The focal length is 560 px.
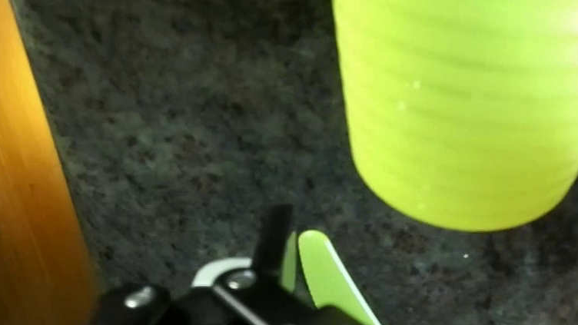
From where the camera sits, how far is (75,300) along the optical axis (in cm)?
167.7

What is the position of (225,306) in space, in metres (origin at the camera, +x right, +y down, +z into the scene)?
(-0.012, 0.028, 0.110)

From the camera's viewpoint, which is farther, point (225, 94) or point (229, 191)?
point (229, 191)

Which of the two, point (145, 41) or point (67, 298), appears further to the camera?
point (67, 298)

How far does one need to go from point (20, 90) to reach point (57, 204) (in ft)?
1.040

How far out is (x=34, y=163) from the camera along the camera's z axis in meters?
1.425

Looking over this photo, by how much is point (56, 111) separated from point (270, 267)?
11.1 centimetres

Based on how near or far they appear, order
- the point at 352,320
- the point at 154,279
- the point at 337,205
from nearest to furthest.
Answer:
the point at 352,320 → the point at 337,205 → the point at 154,279

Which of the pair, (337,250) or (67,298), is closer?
(337,250)

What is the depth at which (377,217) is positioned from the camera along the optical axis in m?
0.199

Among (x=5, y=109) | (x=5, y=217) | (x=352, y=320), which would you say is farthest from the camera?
(x=5, y=217)

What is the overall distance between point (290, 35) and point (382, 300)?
0.366 feet

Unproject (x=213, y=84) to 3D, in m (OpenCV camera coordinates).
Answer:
(-0.024, -0.025, 0.181)

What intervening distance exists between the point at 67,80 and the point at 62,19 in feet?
0.067

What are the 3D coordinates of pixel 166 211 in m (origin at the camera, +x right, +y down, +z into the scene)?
(-0.045, 0.018, 0.213)

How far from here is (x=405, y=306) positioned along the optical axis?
220 millimetres

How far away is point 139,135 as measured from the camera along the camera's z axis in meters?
0.196

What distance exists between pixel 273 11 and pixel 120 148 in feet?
0.246

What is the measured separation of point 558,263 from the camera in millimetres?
198

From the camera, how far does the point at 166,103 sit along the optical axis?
0.188 meters

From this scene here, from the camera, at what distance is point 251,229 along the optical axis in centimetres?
21.1

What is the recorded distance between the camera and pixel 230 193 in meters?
0.204
